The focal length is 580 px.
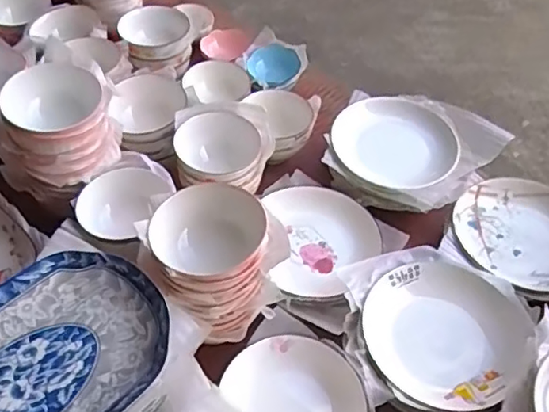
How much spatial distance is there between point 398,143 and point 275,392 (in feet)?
1.431

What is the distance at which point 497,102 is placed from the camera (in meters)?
1.870

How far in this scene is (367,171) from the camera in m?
0.936

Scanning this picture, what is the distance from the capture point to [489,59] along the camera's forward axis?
78.91 inches

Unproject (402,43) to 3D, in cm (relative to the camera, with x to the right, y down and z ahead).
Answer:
(46.0, -58.7, 210.4)

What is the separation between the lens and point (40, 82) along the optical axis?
0.761m

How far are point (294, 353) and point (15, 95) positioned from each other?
0.496 m

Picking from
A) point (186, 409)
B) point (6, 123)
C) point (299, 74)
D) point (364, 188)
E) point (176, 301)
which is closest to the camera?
point (186, 409)

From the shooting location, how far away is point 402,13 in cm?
216.4

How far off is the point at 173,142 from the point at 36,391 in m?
0.414

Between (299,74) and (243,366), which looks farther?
(299,74)

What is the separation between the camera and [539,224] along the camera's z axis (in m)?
0.887

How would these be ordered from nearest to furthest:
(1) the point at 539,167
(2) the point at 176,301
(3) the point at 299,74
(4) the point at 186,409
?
(4) the point at 186,409 < (2) the point at 176,301 < (3) the point at 299,74 < (1) the point at 539,167

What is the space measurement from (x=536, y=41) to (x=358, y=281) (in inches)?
66.21

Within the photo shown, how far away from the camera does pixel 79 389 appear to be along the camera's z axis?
563 millimetres

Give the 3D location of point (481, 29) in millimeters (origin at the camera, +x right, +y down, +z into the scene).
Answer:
(739, -630, 2096)

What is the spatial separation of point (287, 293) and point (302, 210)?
0.527ft

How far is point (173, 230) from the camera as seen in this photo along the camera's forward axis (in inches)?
26.63

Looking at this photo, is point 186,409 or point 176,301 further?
point 176,301

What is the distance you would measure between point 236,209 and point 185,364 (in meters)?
0.191

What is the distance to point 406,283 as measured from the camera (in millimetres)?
778

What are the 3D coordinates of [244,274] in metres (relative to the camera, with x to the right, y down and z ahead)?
(-0.033, 0.075, 0.628)

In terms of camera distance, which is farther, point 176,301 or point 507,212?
point 507,212
